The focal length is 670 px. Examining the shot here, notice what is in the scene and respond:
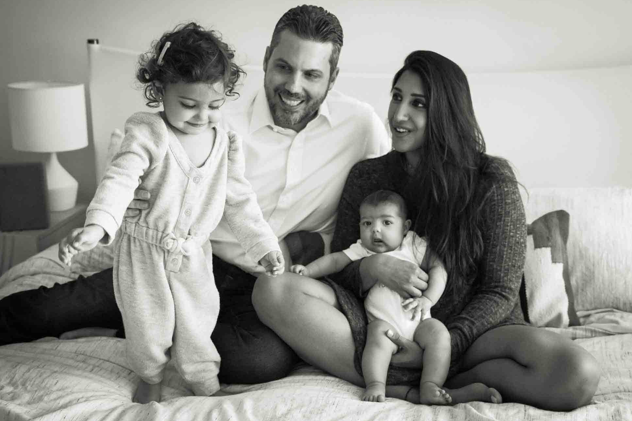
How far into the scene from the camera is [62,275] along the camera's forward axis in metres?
2.17

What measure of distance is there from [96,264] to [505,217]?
4.33 ft

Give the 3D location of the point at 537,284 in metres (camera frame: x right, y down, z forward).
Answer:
(0.66, 0.22, 2.01)

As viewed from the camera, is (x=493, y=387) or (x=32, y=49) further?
(x=32, y=49)

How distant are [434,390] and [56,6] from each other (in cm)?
244

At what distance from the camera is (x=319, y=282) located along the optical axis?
1.75m

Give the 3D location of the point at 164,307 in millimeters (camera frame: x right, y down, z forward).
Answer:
(-346, 223, 1542)

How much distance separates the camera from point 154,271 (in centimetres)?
153

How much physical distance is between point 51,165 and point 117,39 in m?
0.64

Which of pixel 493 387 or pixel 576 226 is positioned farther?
pixel 576 226

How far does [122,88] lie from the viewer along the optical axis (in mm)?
2714

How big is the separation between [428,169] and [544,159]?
988 mm

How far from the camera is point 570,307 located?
2017 mm

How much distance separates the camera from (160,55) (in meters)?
1.48

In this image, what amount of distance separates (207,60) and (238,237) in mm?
465

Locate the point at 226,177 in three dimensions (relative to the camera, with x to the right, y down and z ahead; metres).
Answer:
(-0.22, -0.08, 1.65)

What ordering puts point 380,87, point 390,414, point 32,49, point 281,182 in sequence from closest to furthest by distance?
point 390,414
point 281,182
point 380,87
point 32,49

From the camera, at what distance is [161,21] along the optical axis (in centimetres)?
296

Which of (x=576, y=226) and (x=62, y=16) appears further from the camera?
(x=62, y=16)

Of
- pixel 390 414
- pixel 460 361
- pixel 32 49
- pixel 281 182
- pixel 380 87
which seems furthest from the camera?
pixel 32 49

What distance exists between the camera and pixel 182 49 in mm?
1464

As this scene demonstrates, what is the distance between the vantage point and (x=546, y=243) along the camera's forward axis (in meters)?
2.07

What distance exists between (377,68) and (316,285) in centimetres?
144
